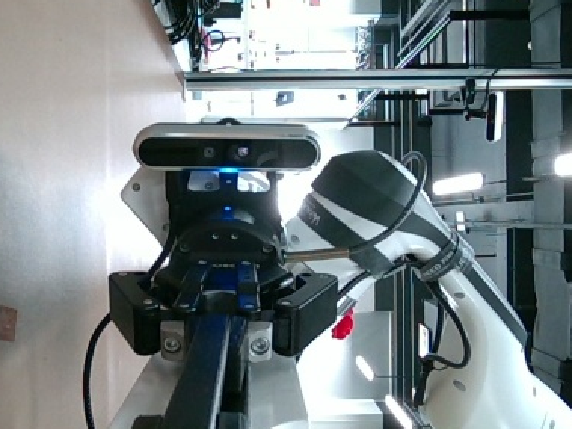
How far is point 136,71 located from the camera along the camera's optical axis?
0.869 m

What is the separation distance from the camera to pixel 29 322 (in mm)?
434

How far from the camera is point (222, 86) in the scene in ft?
4.672

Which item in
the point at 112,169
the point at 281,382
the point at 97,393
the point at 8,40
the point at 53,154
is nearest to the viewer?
the point at 281,382

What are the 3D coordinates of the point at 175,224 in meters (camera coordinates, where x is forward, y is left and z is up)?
(0.337, 0.065, -0.006)

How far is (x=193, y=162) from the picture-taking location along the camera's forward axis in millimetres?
330

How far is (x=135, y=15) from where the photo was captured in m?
0.861

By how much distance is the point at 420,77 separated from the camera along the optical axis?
1.447 m

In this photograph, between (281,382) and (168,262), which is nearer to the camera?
(281,382)

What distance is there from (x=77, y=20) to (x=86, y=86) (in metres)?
0.067

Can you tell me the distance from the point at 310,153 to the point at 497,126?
1.213 metres

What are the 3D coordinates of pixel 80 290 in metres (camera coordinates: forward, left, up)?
(0.569, 0.207, -0.077)

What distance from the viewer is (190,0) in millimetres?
1195

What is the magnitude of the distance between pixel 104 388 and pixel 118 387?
0.232ft

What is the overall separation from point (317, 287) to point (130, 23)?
0.643 metres

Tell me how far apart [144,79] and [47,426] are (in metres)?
0.606

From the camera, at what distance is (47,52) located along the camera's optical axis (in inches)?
18.99

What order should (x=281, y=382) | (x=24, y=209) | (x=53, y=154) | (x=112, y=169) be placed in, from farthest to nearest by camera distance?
1. (x=112, y=169)
2. (x=53, y=154)
3. (x=24, y=209)
4. (x=281, y=382)

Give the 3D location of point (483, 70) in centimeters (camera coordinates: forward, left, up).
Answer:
(147.2, -47.3, 34.8)

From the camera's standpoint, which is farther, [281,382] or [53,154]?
[53,154]

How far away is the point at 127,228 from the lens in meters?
0.795

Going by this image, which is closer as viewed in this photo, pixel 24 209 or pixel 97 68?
pixel 24 209

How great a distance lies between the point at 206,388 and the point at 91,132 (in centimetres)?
51.2
